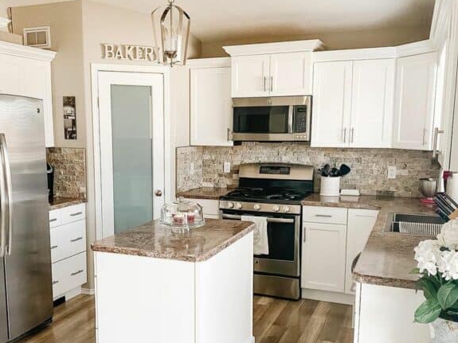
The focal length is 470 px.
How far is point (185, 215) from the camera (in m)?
2.951
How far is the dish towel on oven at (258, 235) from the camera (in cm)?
438.3
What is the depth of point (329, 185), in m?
4.523
